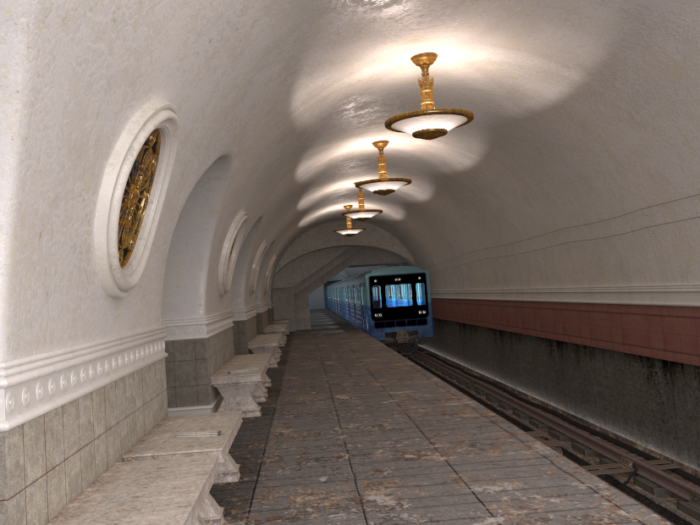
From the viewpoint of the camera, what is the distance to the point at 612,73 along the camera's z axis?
766 cm

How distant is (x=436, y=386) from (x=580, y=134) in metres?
3.91

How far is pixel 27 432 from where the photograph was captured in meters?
3.09

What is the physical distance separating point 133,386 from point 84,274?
4.34 ft

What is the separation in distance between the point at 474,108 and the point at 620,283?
317 cm

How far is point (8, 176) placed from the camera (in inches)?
112

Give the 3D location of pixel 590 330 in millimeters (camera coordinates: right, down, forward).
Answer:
(3740, 1057, 11757)

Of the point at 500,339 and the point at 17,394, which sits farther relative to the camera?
the point at 500,339

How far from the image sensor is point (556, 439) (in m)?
11.4

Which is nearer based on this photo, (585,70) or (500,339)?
(585,70)

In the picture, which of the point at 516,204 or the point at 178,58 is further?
the point at 516,204

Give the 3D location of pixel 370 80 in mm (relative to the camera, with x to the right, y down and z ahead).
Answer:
(247, -2212, 9083)

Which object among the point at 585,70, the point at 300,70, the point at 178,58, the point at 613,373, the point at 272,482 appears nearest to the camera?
the point at 178,58

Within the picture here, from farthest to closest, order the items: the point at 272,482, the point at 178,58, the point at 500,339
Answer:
the point at 500,339 → the point at 272,482 → the point at 178,58

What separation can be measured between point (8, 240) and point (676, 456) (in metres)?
8.88

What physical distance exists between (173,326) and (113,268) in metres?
4.72

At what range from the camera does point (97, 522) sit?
10.6 feet

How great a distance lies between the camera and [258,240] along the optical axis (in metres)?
15.2

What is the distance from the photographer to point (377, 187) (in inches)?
514

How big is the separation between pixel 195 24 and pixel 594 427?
986 centimetres

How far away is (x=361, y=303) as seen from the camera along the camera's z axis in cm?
2752

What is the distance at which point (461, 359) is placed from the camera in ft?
72.6

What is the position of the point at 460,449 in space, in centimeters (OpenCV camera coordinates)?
(94, 160, 648)
